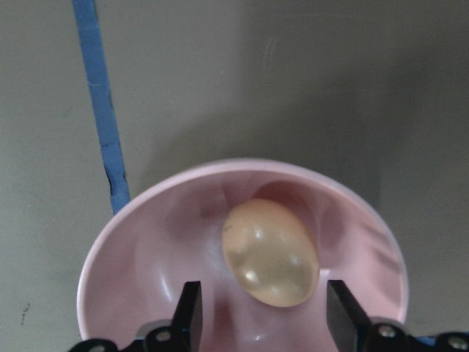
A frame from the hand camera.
On which side, left or right, of the fingers is the small pink bowl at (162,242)?
Left.
What forward advance puts the fingertips level with the small pink bowl?
1.0 cm.
Quick one: depth of the tan egg?
15.4 cm.
lateral/vertical alignment correction for the tan egg
0.2 cm to the right, 2.6 cm up.
How far should the fingers shift up or down, in the wrist frame, to be in line with the small pink bowl?
2.4 cm up.
